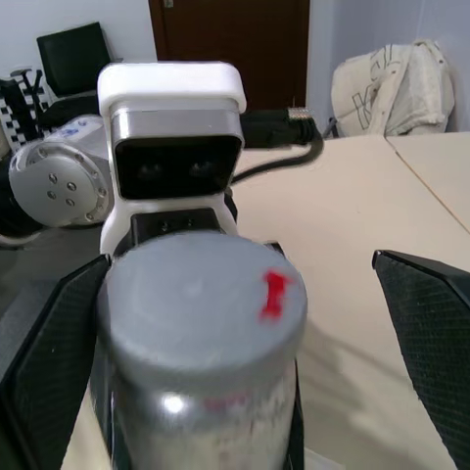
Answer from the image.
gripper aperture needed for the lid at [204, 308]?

about 4.4cm

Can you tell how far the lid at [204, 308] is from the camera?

about 7.9cm

